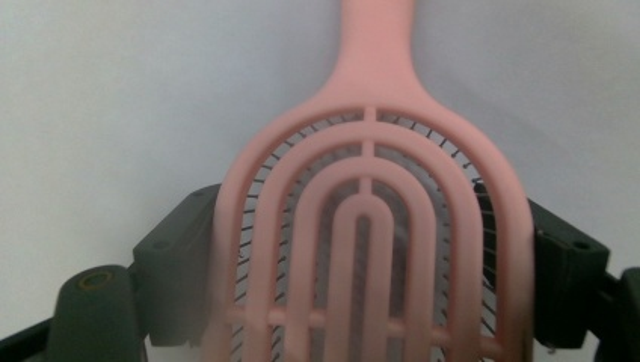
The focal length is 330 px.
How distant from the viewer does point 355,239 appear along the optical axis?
7.1 cm

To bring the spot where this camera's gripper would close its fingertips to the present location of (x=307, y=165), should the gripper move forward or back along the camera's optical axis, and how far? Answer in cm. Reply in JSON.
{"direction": "back", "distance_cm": 3.8}

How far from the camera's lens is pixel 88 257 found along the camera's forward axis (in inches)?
5.00

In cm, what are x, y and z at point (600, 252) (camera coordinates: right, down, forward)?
(5.3, 1.4, 6.2)

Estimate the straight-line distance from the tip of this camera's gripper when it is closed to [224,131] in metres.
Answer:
0.05

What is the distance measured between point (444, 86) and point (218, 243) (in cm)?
8.6

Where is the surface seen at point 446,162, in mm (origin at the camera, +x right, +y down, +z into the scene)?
(27, -4, 70)

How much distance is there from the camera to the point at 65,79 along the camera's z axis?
12.4cm

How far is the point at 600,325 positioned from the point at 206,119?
0.12 metres

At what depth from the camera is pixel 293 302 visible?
6.9 centimetres

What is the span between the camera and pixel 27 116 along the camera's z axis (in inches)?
4.98

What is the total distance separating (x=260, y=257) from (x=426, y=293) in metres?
0.04

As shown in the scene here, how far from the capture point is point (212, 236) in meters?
0.08

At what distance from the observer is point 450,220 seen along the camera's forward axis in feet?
0.23

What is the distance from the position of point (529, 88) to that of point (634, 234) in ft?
0.19

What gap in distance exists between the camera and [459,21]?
0.11m

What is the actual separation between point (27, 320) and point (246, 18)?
0.483 ft

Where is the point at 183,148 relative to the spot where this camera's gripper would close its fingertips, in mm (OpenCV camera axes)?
(-59, -18, 7)

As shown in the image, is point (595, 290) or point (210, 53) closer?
point (595, 290)

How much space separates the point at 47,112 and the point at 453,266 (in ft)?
0.50

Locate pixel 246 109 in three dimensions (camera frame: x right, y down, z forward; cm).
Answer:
(-2.6, -2.5, 11.7)

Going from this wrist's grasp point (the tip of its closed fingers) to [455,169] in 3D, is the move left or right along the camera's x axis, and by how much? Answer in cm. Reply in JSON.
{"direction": "right", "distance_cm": 2.0}

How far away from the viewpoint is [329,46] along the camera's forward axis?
0.369 feet

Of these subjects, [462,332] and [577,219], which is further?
[577,219]
